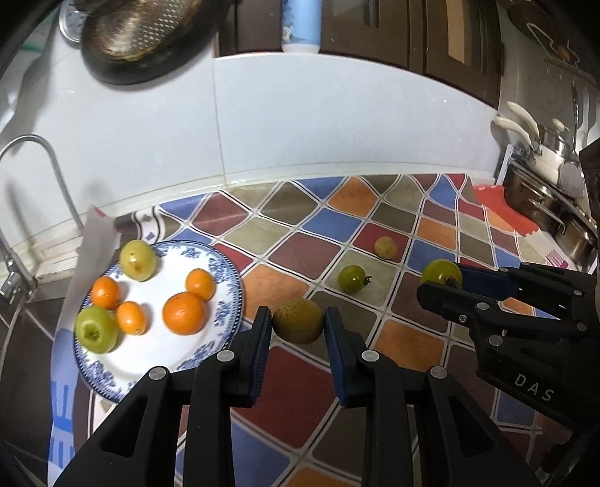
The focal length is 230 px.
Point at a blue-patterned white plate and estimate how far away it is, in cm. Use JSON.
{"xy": [153, 352], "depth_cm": 17.1}
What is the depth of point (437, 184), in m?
0.39
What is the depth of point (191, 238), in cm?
30.5
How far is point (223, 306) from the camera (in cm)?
20.7
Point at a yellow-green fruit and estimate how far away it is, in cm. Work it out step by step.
Position in the image: (299, 318)
Edges: (297, 298), (297, 344)
Apparent size = 344 − 298 = 46 px
Physical size ≈ 2.4 cm
Depth = focal length × physical size / apparent size = 230 × 2.4 / 46 = 12.0 cm
